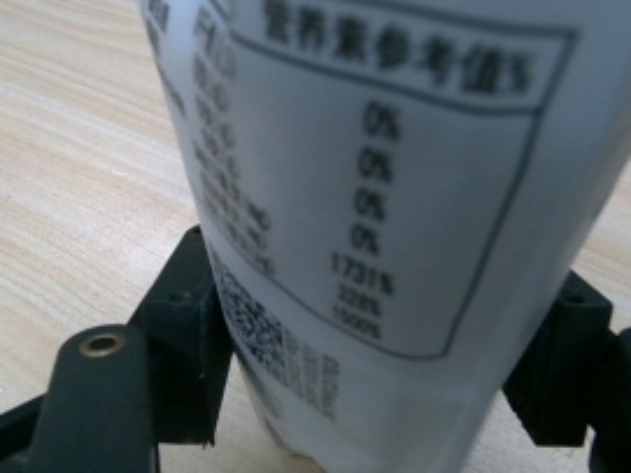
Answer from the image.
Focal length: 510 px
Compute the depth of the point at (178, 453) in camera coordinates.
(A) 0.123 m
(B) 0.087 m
(A)

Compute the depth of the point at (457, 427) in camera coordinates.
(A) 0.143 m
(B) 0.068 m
(B)

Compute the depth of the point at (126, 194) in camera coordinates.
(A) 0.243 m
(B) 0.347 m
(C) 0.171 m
(C)

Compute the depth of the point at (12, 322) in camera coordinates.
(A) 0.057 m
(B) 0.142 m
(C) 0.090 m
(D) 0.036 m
(B)

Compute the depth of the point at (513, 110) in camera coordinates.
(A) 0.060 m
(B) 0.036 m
(B)

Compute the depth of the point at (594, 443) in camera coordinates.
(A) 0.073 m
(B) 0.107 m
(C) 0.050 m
(A)

